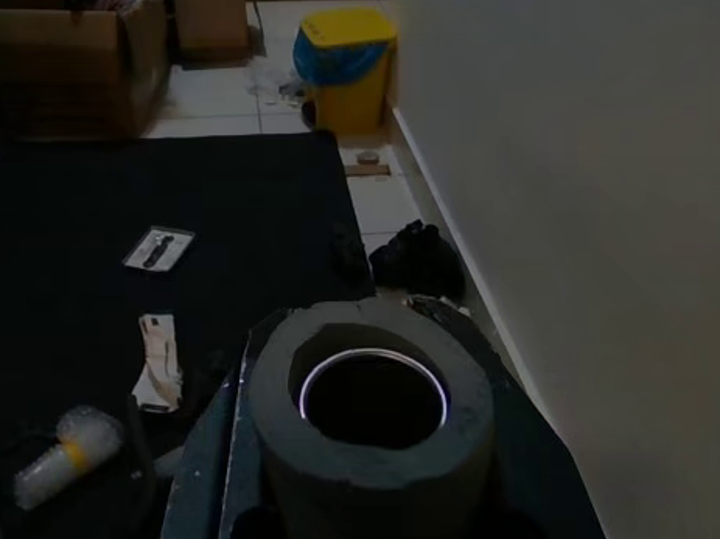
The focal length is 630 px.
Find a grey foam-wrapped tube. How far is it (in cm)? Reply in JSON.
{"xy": [380, 476], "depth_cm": 6.1}
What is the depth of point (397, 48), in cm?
166.9
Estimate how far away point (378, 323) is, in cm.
7.6
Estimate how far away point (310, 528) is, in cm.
6.6
